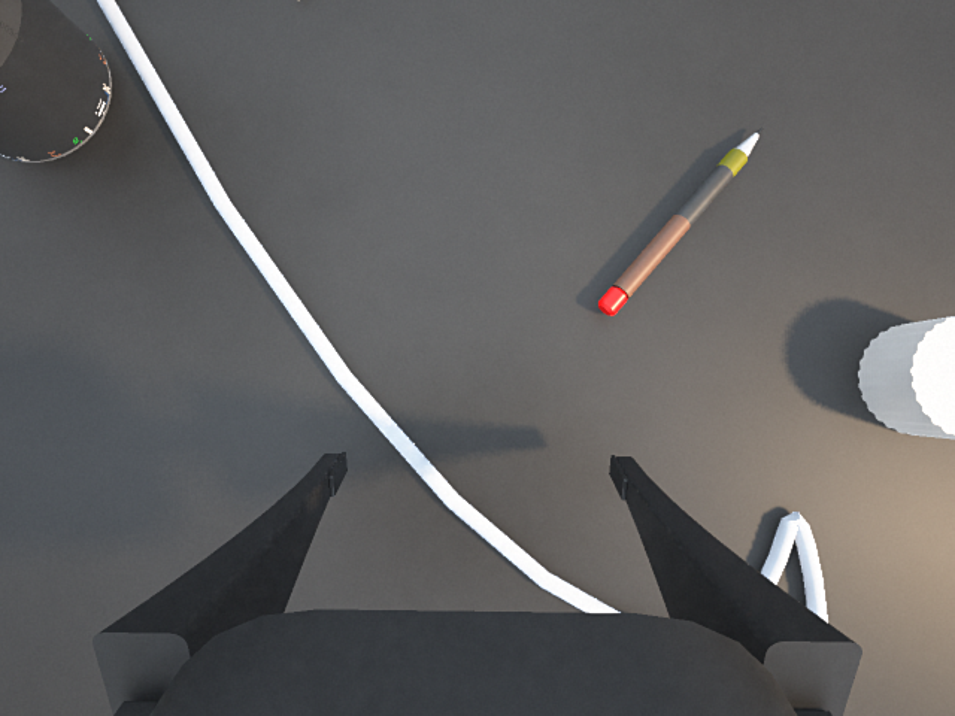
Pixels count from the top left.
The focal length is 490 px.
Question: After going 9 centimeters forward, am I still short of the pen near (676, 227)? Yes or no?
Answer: no

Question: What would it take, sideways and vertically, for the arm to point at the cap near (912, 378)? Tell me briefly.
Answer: Move 13.3 centimeters to the right and 2.5 centimeters up to align with the cap near (912, 378).

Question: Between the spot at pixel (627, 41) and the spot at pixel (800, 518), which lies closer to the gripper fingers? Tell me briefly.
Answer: The spot at pixel (800, 518), it's closer.

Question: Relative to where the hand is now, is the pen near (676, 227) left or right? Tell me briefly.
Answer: Confirmed: right.

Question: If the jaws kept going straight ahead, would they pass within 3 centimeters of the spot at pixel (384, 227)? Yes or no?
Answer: no

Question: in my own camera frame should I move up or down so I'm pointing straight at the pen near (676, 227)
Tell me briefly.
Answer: Up in the wrist-cam view.

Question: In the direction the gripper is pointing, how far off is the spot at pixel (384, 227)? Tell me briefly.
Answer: The spot at pixel (384, 227): 4.6 centimeters.

